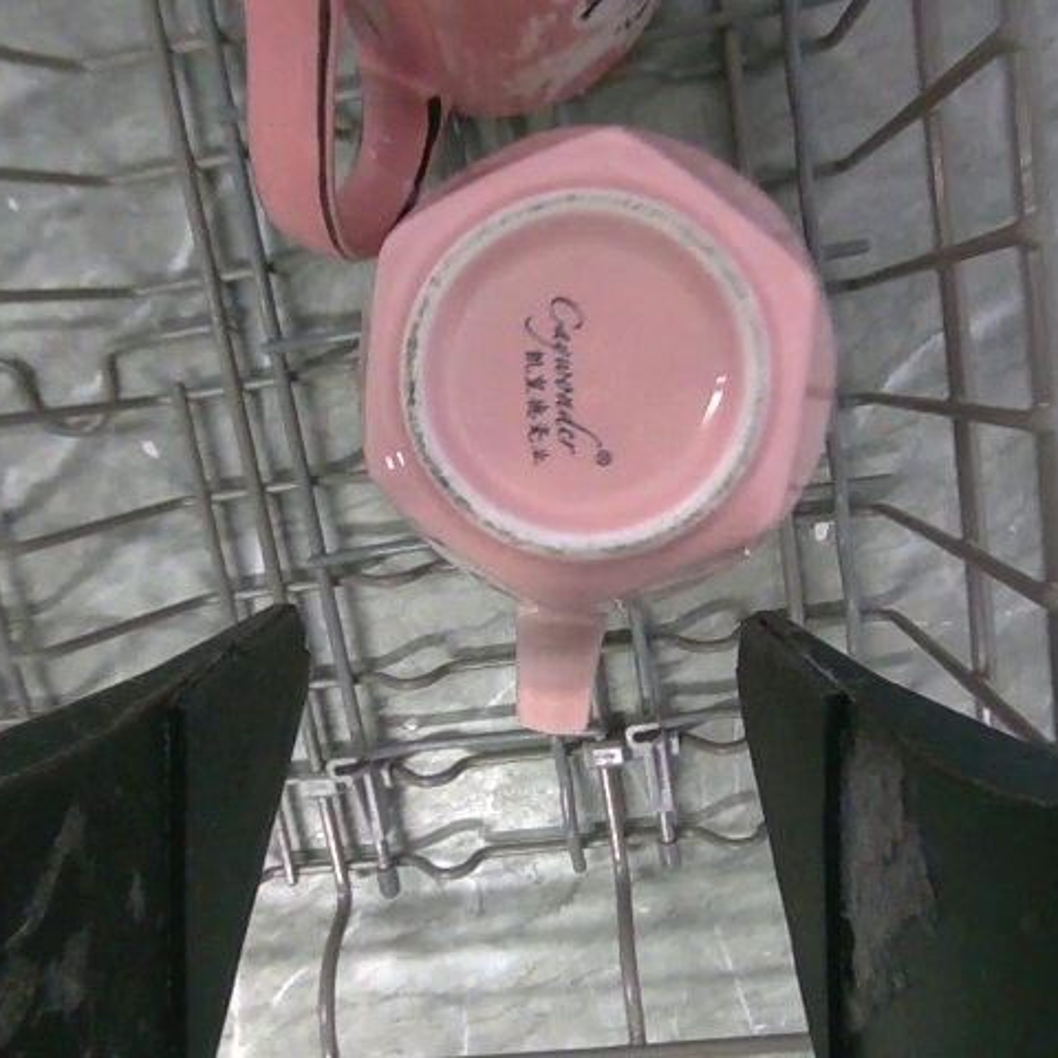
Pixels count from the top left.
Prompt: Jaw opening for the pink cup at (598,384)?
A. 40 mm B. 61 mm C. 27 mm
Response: B

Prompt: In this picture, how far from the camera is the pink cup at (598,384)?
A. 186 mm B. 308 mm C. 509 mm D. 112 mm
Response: D

